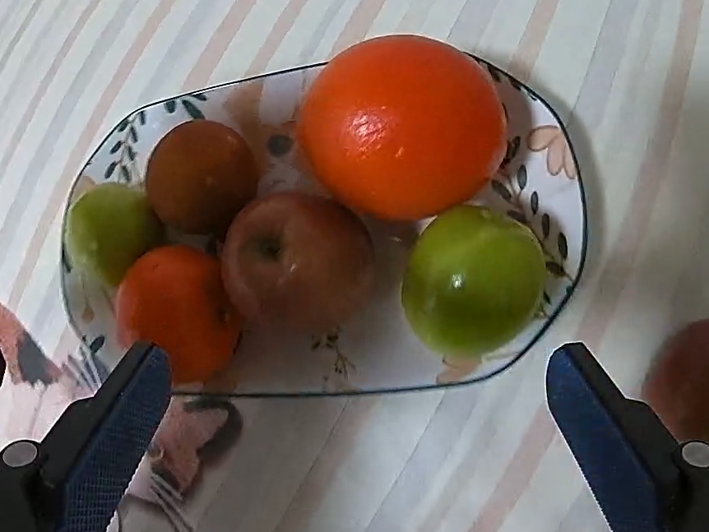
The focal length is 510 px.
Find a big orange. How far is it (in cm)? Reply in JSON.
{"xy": [403, 122], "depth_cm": 17.9}
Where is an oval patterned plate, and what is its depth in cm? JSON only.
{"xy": [376, 353], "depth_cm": 22.5}
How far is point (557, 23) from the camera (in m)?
0.26
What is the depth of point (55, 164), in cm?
31.4
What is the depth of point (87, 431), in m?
0.08
